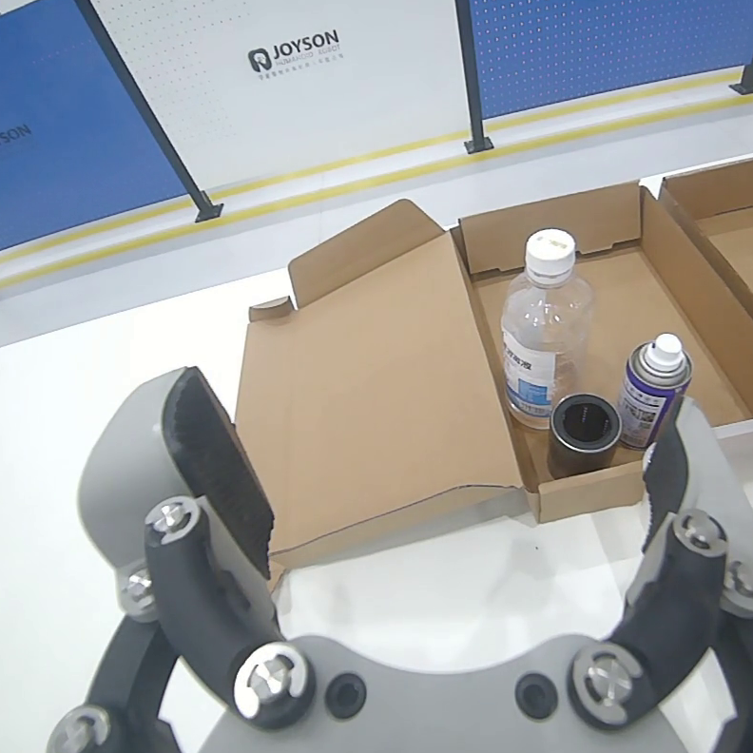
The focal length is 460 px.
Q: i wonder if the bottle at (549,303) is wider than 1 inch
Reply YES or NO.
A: YES
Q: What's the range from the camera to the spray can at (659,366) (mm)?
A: 304 millimeters
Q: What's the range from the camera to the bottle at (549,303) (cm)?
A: 30 centimeters
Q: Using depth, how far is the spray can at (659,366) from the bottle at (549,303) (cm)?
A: 9 centimeters
